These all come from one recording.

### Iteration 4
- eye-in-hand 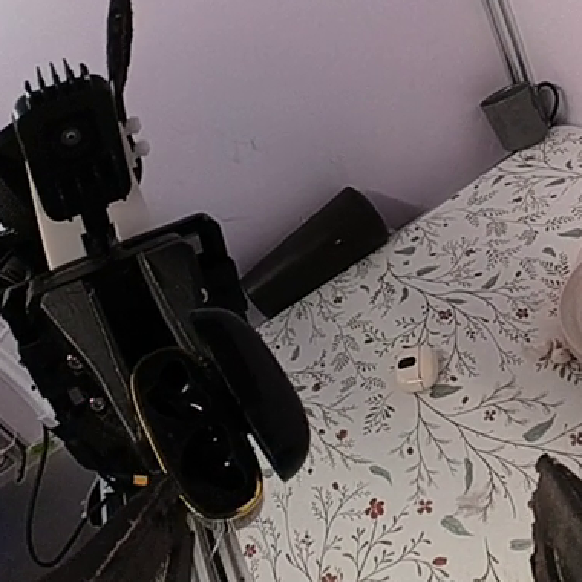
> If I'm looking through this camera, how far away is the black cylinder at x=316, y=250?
That's 0.712 m.

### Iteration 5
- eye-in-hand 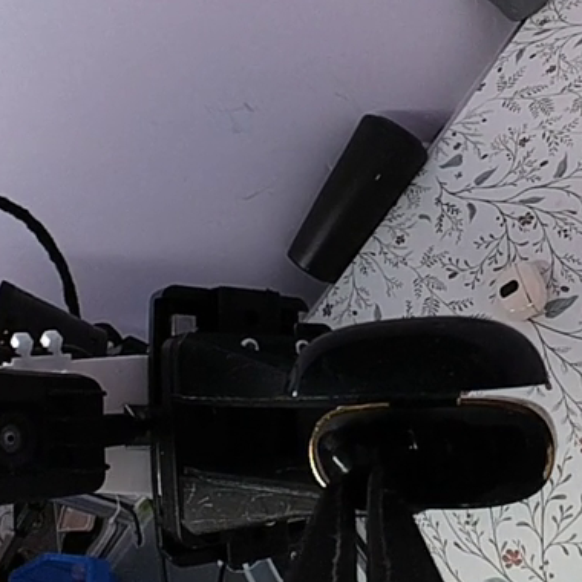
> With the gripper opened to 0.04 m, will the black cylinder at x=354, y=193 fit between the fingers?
No.
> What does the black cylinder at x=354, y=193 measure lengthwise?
Maybe 0.214 m.
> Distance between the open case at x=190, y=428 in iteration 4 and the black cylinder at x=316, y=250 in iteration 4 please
Close to 0.586 m.
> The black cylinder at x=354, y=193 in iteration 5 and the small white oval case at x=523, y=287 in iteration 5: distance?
The distance is about 0.262 m.
